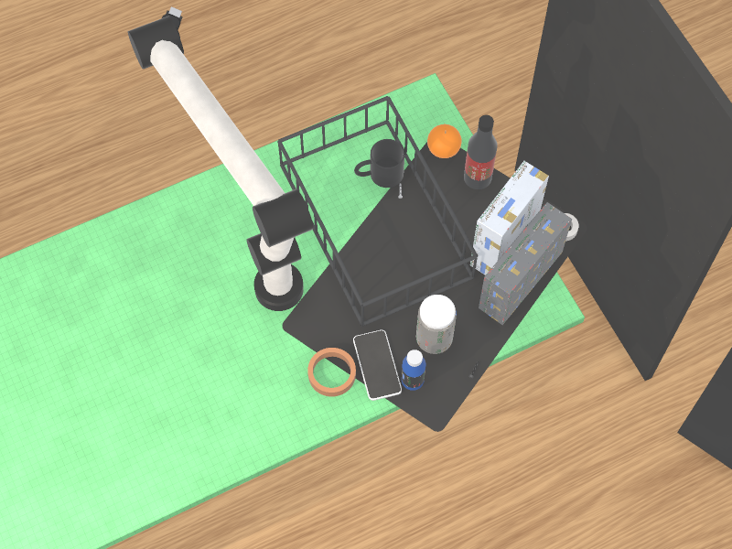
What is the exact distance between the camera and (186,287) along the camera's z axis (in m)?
2.898

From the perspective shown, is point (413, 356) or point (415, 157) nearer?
point (413, 356)

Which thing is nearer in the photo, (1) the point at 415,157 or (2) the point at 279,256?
(2) the point at 279,256

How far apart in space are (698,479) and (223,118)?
1610 mm

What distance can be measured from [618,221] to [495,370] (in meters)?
0.533

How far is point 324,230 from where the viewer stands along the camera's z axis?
2834 millimetres

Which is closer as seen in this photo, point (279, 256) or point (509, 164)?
point (279, 256)

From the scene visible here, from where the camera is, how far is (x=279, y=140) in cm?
292.1

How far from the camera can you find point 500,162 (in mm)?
3814

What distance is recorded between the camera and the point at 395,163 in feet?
9.900

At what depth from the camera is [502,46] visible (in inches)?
156.35

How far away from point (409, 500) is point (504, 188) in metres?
0.987

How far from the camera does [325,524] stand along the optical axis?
339.3 cm

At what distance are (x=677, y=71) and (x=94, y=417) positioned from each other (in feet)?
4.321

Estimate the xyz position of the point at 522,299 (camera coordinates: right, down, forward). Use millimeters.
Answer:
(319, 51, 2872)

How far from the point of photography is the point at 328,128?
3058mm

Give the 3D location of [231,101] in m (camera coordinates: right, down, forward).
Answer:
(-0.374, -0.480, 3.893)
